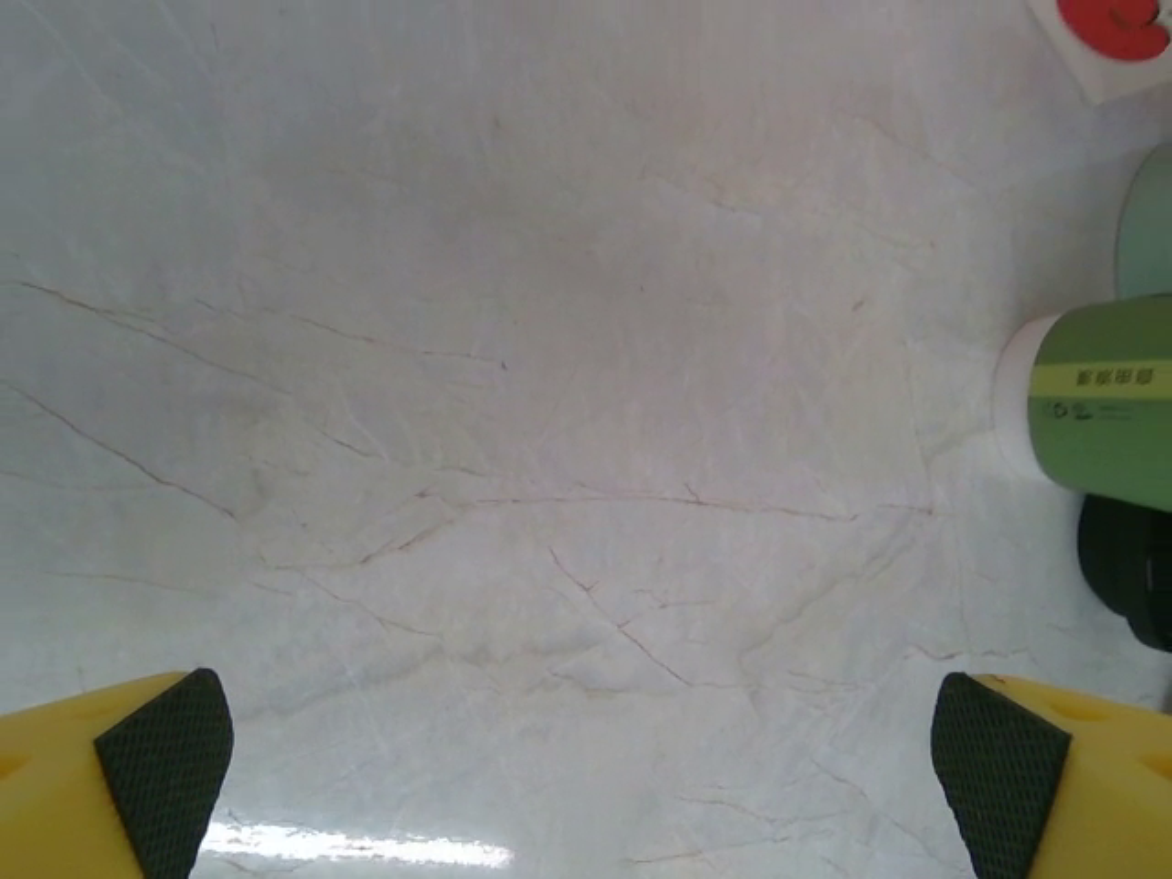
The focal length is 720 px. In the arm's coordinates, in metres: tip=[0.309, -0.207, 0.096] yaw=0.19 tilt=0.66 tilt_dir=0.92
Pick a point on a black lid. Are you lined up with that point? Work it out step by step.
Black lid: at (1125, 539)
Going straight down, the gripper lands at: (405, 590)
Gap right in the picture ≈ 0.258 m
Gap up in the picture ≈ -0.008 m, after correcting for the viewing angle (in raw pixels, the point is above the landing spot)
Picture right, in the arm's axes = (cos(yaw), sin(yaw)) = (cos(0.19), sin(0.19)) = (0.982, 0.189)
Picture up, in the arm's axes = (-sin(yaw), cos(yaw)) = (-0.189, 0.982)
Move = gap right * picture right + gap up * picture up = 0.258 * (0.982, 0.189) + (-0.008) * (-0.189, 0.982) = (0.255, 0.041) m
Goal = tip + move = (0.309, -0.207) + (0.255, 0.041) = (0.564, -0.166) m
Length of the move = sqrt(0.255^2 + 0.041^2) = 0.258 m
Lined up (within 0.02 m)? 0.258 >= 0.02, so no
